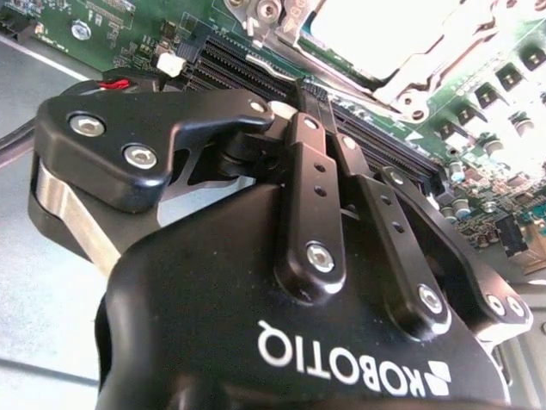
Depth of the surface at (296,190) minus depth of the surface at (333,388) (millimetres)? A rough figure will do. Use a full sentence.
The surface at (296,190) is more remote from the camera than the surface at (333,388) by 27 mm.
How much farther into the scene does the surface at (534,344) lie than the surface at (52,140) (millimetres)? A rough figure will do. Use a full sentence.
From the camera, the surface at (534,344) is more distant than the surface at (52,140) by 99 mm.
How far do you reckon the surface at (513,332) is from the surface at (52,140) (millimetres)? A rough figure will do. Use a full sentence.
Between the surface at (513,332) and the surface at (52,140), the distance is 110 mm.
